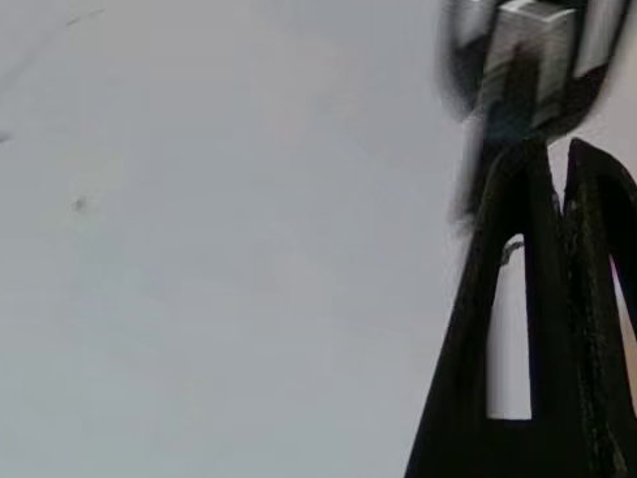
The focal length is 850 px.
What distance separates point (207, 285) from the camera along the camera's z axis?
0.461 m

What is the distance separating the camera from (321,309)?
0.482m

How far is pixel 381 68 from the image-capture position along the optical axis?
1.721 ft

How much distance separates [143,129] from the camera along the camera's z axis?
464 millimetres

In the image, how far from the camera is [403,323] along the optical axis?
0.499 meters

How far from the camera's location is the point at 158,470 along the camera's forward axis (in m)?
0.435

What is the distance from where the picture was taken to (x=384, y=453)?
0.480 meters

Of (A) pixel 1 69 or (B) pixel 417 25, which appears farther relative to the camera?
(B) pixel 417 25

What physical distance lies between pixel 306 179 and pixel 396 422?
0.147 m

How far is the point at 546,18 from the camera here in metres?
0.152

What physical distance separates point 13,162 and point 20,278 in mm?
56

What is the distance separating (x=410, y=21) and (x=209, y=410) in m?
0.268

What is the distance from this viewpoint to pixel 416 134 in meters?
0.526

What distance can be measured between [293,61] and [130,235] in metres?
0.137

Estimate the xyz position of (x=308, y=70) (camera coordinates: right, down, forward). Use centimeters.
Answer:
(-0.4, -9.8, 50.6)

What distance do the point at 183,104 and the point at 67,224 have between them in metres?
0.087

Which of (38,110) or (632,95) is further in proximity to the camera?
(632,95)

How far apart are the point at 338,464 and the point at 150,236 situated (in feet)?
0.509

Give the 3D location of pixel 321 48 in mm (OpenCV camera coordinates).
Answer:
(3, -113, 512)

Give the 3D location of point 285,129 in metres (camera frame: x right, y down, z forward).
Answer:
(-0.016, -0.062, 0.494)

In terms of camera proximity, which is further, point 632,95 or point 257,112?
point 632,95
